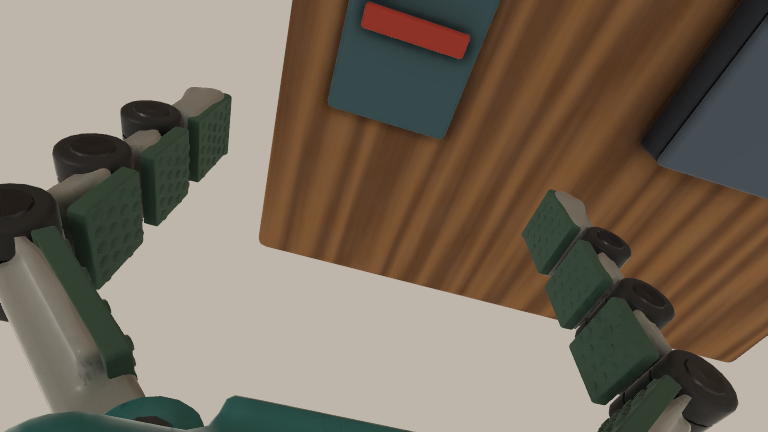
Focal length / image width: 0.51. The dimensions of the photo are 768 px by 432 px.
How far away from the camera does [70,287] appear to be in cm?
6.3

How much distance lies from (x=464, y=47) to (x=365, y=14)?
8.6 centimetres

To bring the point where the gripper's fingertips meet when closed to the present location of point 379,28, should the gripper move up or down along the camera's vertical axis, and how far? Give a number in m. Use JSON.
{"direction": "up", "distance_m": 0.137}

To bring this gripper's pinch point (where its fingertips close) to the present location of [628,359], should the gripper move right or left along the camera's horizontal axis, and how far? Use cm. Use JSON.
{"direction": "right", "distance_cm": 5.6}

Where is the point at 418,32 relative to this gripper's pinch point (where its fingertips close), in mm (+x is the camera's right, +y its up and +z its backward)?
(26, 134, -183)

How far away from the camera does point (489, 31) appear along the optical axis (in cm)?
35.2

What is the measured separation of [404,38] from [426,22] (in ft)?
0.070

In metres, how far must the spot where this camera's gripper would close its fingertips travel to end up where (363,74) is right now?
0.245

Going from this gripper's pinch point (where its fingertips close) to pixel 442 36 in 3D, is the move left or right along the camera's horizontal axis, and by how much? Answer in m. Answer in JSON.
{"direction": "right", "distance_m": 0.046}

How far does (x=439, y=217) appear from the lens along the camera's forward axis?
18.33 inches

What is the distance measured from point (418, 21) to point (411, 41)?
1.6 centimetres

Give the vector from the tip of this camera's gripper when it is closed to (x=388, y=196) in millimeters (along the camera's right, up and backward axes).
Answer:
(3, 5, -304)

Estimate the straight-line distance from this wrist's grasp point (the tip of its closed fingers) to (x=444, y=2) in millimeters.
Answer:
245

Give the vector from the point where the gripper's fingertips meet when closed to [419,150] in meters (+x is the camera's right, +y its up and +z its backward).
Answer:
(0.035, 0.051, -0.270)

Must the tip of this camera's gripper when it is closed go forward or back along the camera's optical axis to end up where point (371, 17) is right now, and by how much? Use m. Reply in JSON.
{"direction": "forward", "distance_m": 0.179}

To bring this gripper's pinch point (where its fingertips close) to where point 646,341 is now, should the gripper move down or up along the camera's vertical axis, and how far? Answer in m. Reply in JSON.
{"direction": "down", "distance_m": 0.046}

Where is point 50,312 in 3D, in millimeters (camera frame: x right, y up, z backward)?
(-51, -15, -62)

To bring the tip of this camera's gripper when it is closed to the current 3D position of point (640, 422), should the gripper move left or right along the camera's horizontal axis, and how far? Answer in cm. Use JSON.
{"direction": "right", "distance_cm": 4.5}

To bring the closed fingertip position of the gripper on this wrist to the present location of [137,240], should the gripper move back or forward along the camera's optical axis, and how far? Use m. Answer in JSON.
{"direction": "back", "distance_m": 0.050}

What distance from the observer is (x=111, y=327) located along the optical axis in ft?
0.198
